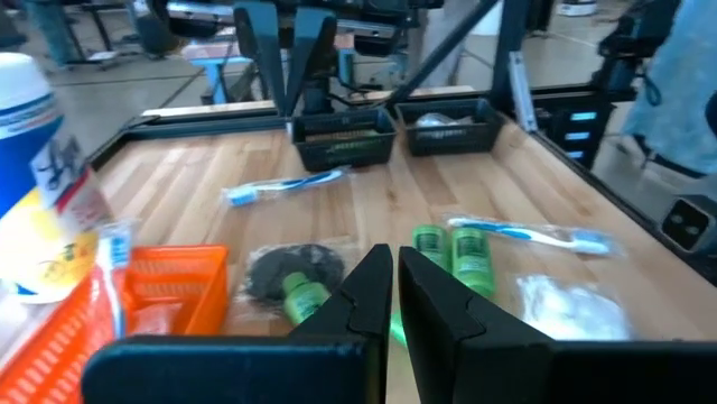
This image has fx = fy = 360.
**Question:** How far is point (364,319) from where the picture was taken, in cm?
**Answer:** Roughly 6.4cm.

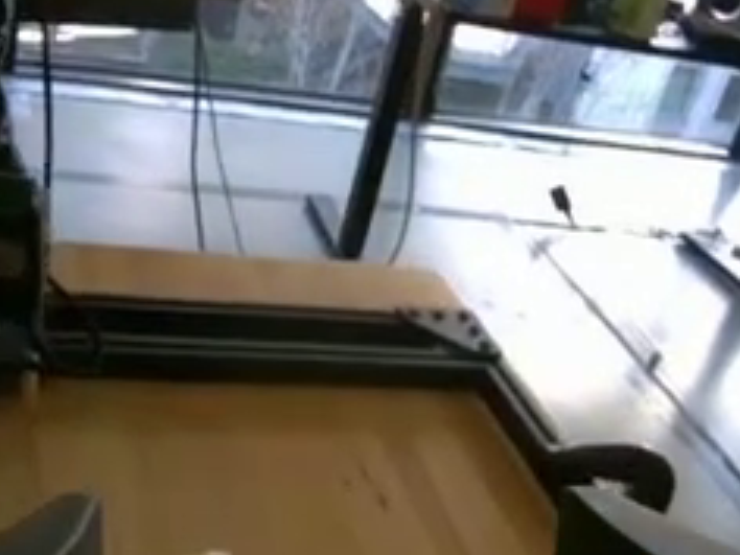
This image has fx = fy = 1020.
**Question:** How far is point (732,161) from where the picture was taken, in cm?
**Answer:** Roughly 417.1cm.

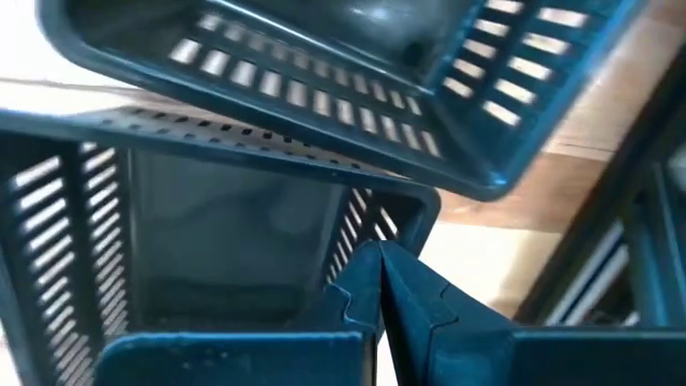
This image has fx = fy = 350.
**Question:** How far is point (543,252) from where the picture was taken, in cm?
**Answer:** Roughly 18.9cm.

